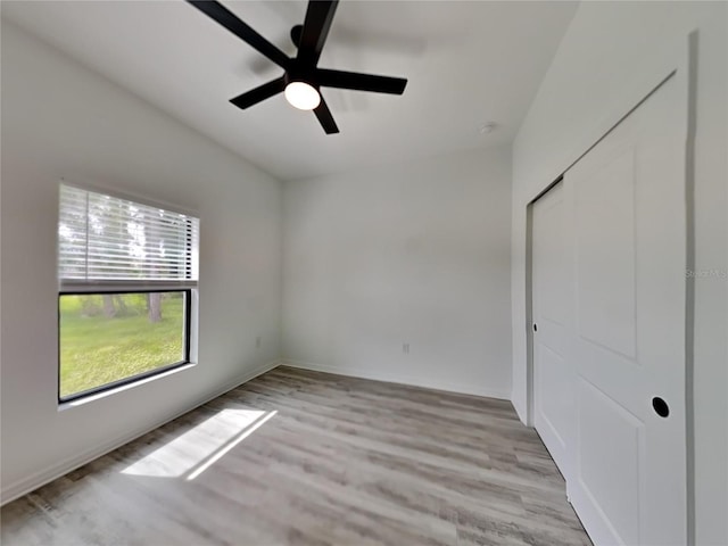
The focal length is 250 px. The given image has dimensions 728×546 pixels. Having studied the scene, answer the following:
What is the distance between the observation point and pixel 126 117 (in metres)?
1.93

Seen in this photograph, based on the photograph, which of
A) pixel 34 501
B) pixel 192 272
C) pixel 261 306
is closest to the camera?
pixel 34 501

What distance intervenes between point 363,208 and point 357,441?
101 inches

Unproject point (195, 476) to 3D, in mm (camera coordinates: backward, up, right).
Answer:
(-1608, -1324, -1101)

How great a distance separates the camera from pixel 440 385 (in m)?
2.88

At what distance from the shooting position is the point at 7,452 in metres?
1.40

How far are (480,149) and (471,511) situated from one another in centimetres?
314

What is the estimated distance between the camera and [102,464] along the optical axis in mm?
1685

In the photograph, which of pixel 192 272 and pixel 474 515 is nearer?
pixel 474 515

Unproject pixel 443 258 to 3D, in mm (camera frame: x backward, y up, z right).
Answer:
(-2914, 168, 934)

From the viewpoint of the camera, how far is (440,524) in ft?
4.31

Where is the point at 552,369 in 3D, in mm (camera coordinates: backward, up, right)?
(-1769, -689, 1349)

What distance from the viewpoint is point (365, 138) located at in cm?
257

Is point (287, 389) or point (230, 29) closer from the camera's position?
point (230, 29)

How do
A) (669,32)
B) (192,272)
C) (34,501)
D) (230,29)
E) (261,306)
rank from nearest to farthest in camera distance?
1. (669,32)
2. (230,29)
3. (34,501)
4. (192,272)
5. (261,306)

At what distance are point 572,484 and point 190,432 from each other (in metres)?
2.71

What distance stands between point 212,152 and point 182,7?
142cm

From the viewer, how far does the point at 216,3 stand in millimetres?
1038

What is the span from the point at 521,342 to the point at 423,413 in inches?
44.8

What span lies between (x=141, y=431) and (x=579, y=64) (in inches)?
152

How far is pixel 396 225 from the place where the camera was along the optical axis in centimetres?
312

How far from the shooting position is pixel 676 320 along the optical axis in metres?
0.78
